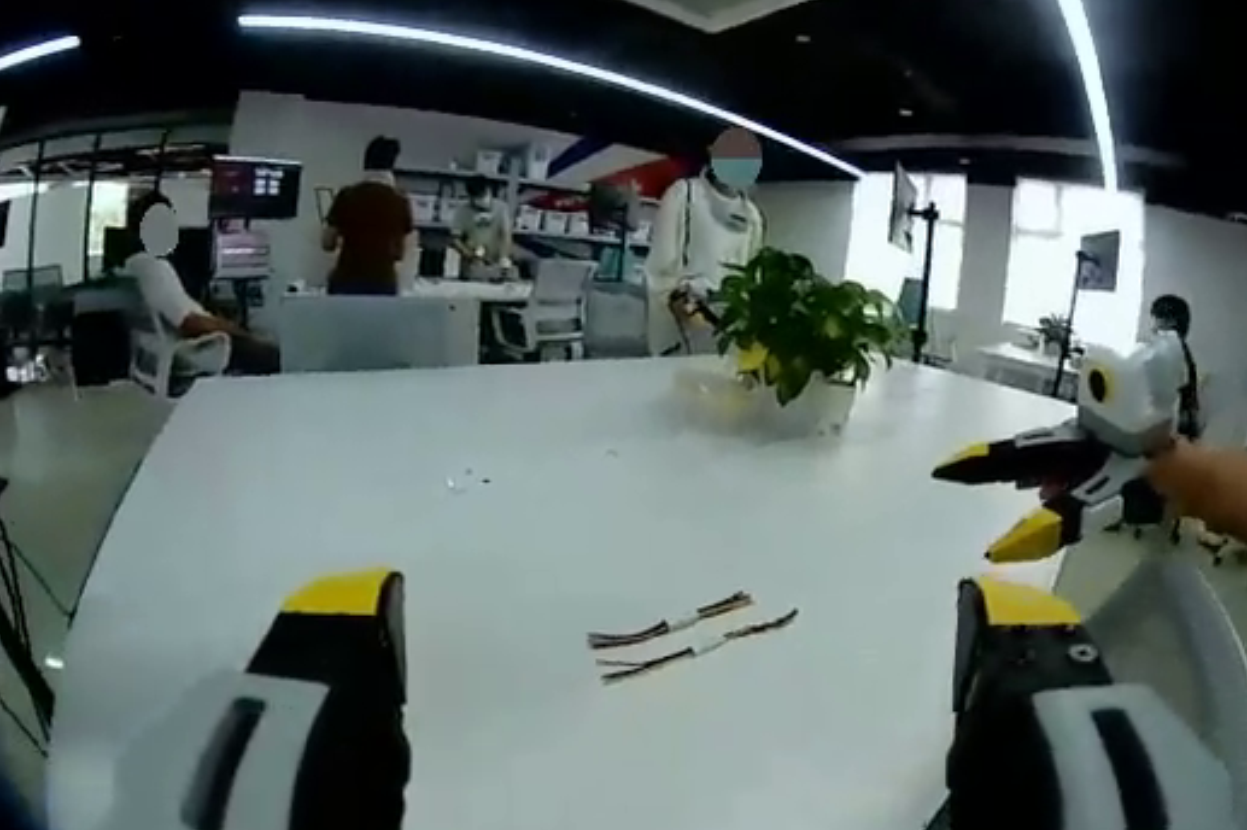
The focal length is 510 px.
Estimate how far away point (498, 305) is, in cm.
307.6
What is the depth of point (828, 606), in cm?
41.9
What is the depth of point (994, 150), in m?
4.62
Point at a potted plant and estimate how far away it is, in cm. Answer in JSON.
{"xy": [804, 331], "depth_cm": 86.2}
